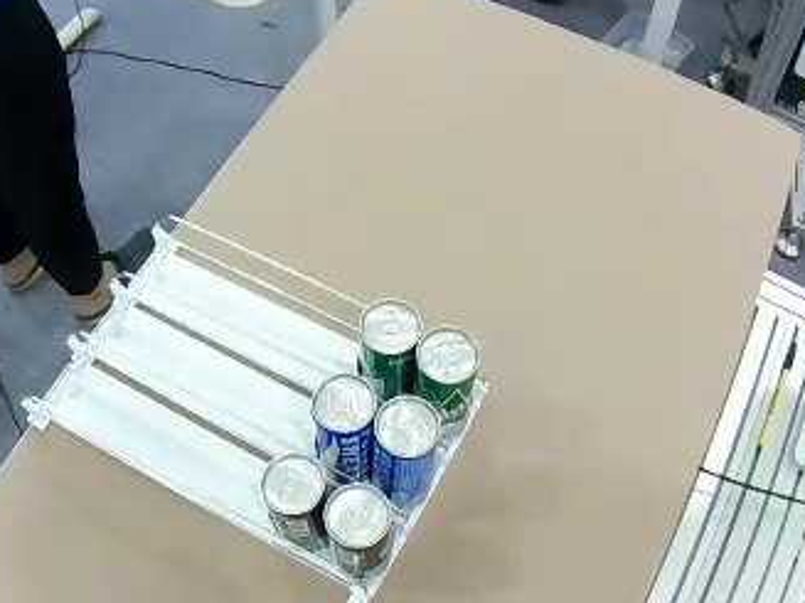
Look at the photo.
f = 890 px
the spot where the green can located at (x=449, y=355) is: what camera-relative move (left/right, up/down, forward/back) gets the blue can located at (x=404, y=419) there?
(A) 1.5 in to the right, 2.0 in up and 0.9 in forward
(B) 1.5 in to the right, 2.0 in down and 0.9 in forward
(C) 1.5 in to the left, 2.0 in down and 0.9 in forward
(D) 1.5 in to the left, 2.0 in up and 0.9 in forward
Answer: (A) 1.5 in to the right, 2.0 in up and 0.9 in forward
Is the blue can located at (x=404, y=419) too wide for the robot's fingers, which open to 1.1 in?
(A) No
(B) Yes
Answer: (B) Yes
